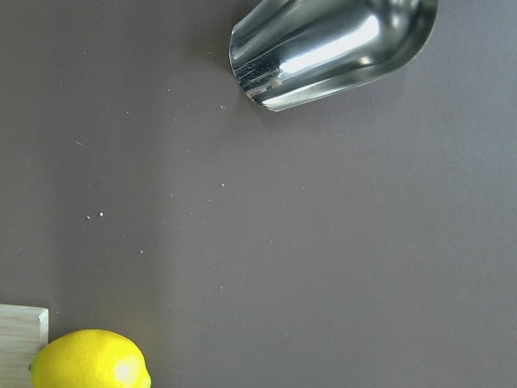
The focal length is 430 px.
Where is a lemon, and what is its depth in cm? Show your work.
Location: (88, 357)
Edges: (34, 358), (143, 358)
Size in pixels = 143 − 34 = 109 px
Physical size ≈ 8.3 cm
Depth = focal length × physical size / size in pixels = 430 × 8.3 / 109 = 32.7 cm
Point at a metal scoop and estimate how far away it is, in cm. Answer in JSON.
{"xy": [353, 16], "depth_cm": 30.9}
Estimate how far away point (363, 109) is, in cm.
34.3
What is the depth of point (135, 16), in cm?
33.5
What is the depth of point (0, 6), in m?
0.335
